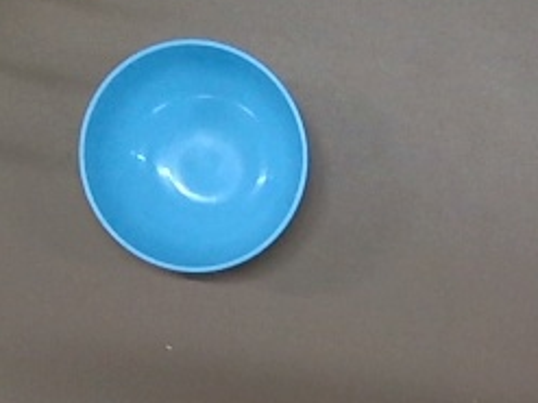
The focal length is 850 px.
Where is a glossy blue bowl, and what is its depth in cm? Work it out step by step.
Pixel: (194, 140)
Endpoints: (193, 40), (193, 271)
Size in the image = 271 − 40 = 231 px
Actual size ≈ 13.8 cm
Distance = focal length × actual size / size in the image = 850 × 13.8 / 231 = 50.8 cm
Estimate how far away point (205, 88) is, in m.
0.520
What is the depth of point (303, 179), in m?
0.502
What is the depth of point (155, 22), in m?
0.533
